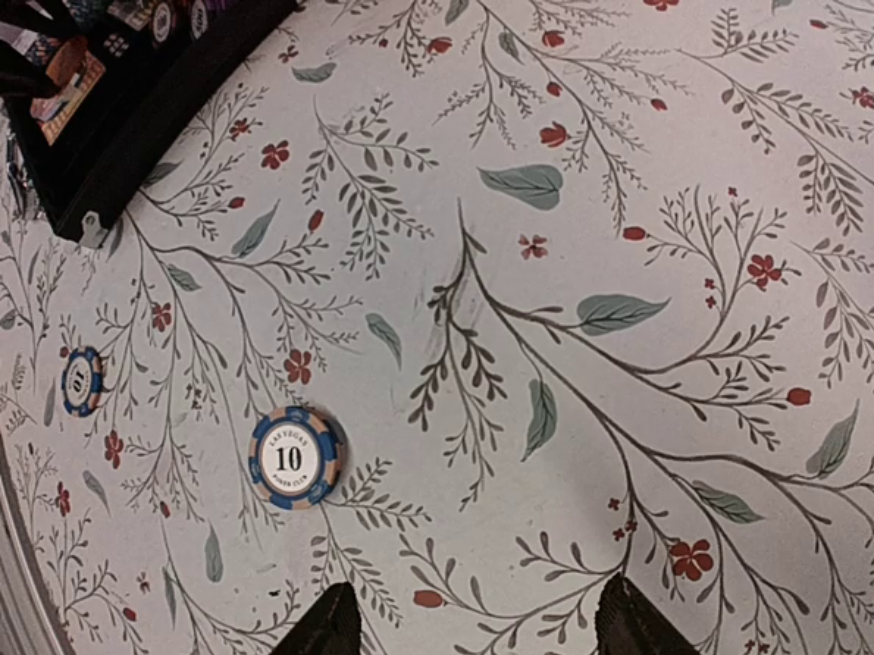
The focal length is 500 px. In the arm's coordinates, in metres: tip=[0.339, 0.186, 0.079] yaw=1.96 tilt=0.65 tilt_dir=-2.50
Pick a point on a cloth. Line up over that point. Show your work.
Cloth: at (478, 624)
Spot straight below the gripper: (518, 539)
Gap right in the picture ≈ -0.015 m
Gap up in the picture ≈ -0.033 m
Picture right, in the arm's axes = (cos(yaw), sin(yaw)) = (cos(1.96), sin(1.96)) = (-0.379, 0.925)
Picture up, in the arm's axes = (-sin(yaw), cos(yaw)) = (-0.925, -0.379)
Move = gap right × picture right + gap up × picture up = -0.015 × (-0.379, 0.925) + (-0.033) × (-0.925, -0.379) = (0.036, -0.001) m
Goal = tip + move = (0.339, 0.186) + (0.036, -0.001) = (0.375, 0.185) m
Length of the move = √(0.036² + (-0.001)²) = 0.036 m
Lined up to begin with (within 0.02 m)? 0.036 ≥ 0.02, so no
